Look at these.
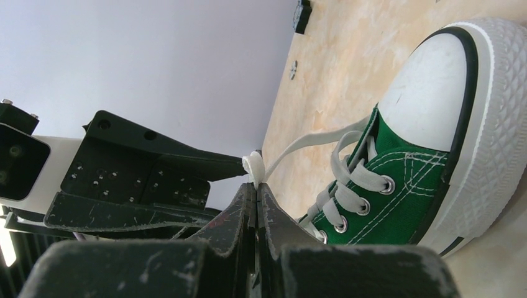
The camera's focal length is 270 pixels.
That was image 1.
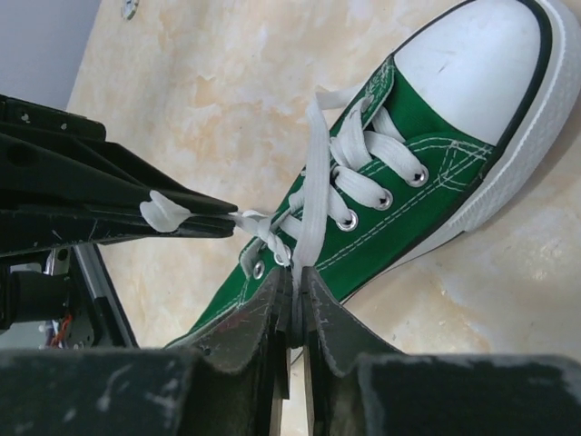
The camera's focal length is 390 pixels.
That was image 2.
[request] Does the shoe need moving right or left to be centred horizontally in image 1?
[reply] left
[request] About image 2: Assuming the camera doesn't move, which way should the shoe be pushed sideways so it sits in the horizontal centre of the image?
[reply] left
